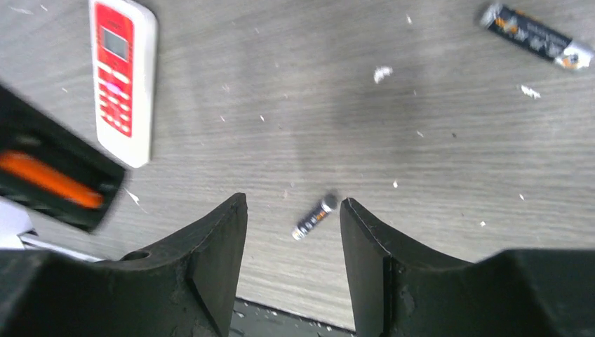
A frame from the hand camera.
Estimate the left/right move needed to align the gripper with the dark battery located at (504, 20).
85 mm right
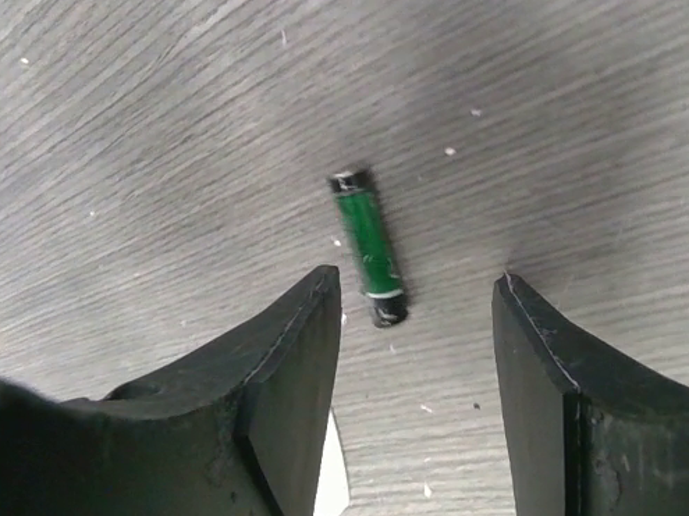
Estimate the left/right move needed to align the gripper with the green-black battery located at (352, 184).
17 mm left
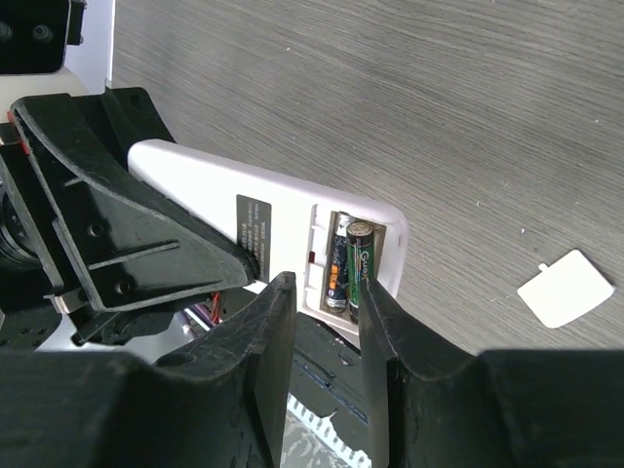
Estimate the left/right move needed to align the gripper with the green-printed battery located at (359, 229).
12 mm right
